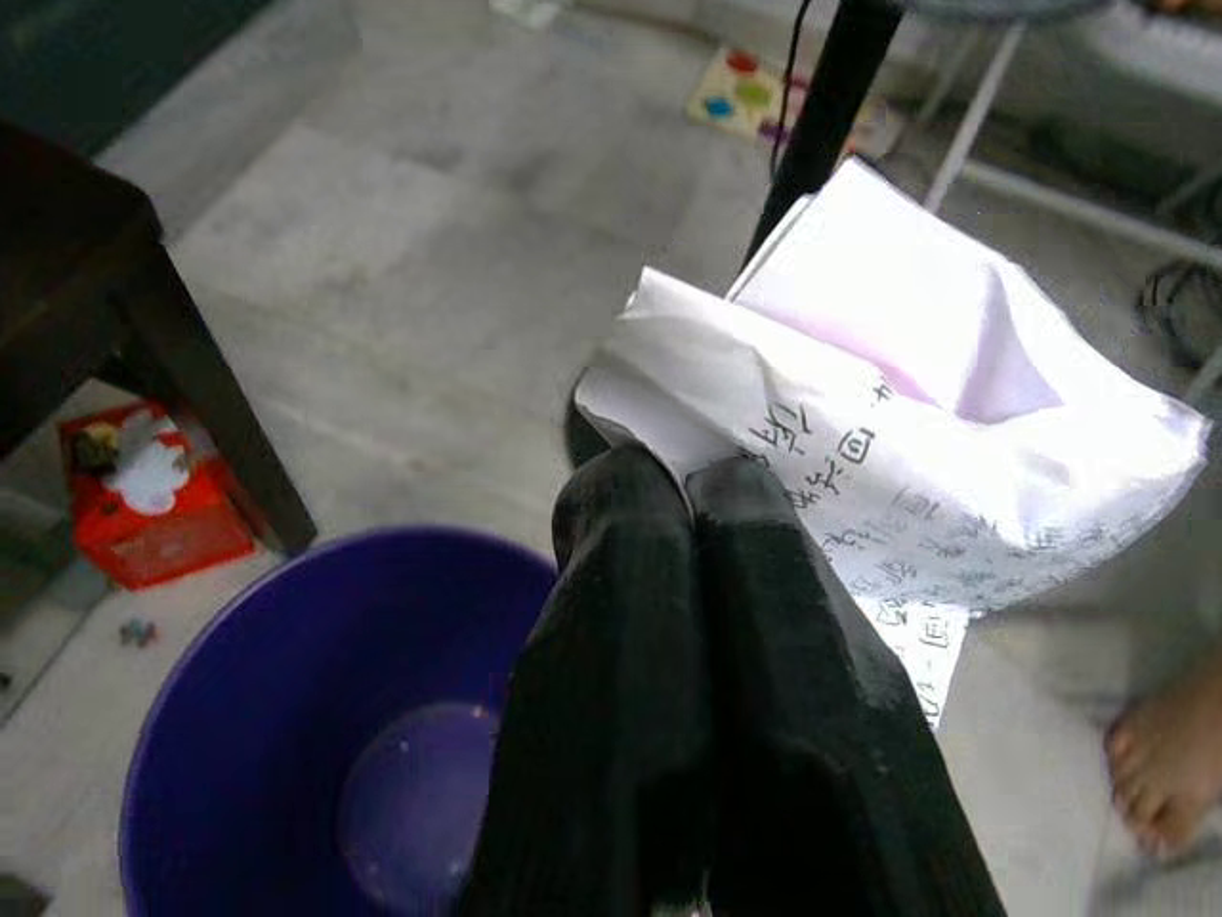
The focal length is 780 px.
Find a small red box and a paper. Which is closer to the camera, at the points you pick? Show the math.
Small red box: pixel (155, 516), depth ~ 63.7 cm
Paper: pixel (961, 453), depth ~ 9.3 cm
Comparison: 9.3 < 63.7
Closer to the camera: paper
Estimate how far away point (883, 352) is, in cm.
10.2
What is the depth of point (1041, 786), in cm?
73.5
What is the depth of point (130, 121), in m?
0.933
